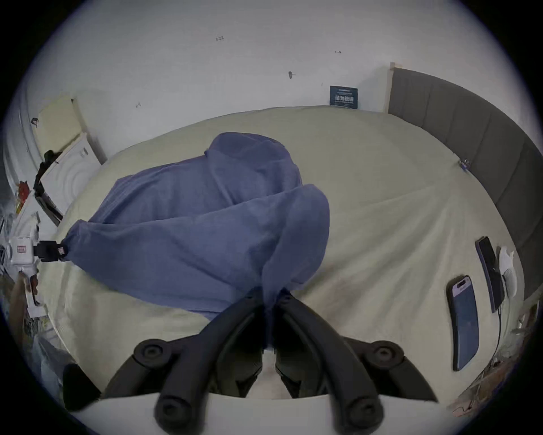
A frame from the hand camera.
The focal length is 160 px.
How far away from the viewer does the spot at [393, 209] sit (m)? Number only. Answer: 0.214
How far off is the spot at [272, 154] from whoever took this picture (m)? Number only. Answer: 0.273
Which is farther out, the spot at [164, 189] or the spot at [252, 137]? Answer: spot at [252, 137]
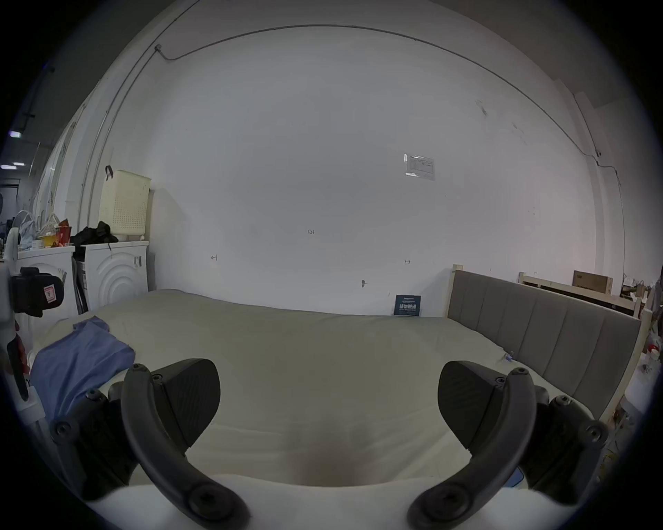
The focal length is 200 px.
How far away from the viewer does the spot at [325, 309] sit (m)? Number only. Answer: 1.189
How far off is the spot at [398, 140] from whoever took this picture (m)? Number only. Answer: 1.102
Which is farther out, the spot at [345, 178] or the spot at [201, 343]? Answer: spot at [345, 178]
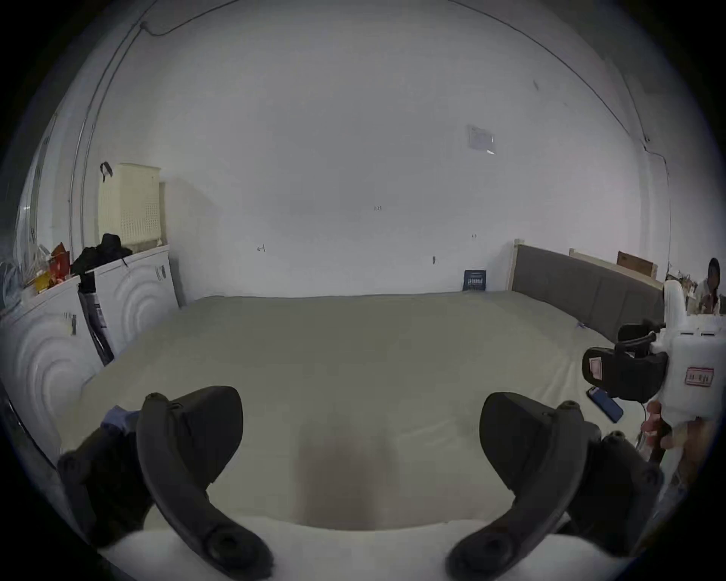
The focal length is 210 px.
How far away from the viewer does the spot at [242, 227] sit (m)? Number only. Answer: 1.037
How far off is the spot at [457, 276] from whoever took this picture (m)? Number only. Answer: 1.257
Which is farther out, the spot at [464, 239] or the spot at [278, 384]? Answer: spot at [464, 239]
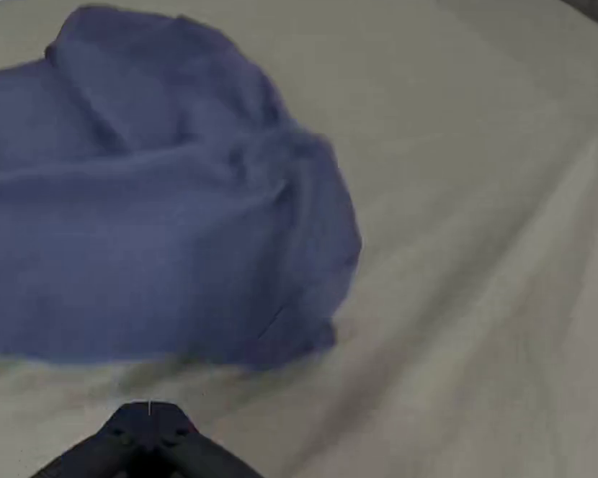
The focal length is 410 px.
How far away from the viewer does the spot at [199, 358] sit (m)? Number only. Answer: 0.179
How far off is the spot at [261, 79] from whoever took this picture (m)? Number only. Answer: 0.304
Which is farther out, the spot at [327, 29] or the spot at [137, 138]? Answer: spot at [327, 29]
